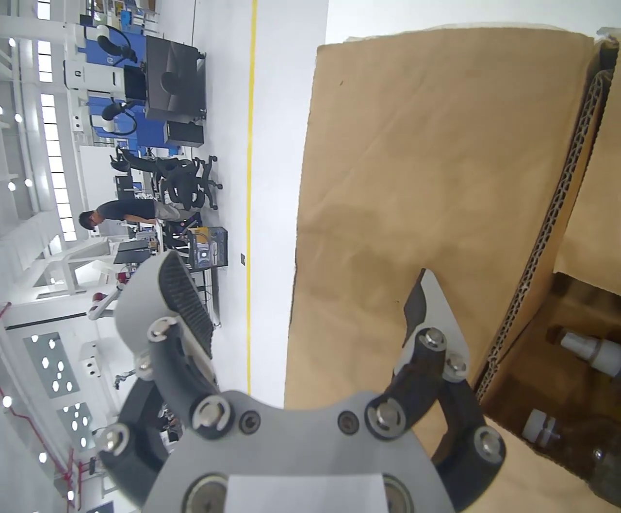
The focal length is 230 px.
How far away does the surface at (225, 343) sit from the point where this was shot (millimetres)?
3486mm
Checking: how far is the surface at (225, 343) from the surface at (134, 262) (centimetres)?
172.1cm
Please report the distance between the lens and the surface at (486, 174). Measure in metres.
0.097m
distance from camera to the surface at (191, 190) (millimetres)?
2720mm
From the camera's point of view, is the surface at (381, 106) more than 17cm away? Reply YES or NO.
NO
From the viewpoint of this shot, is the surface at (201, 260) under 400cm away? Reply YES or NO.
YES
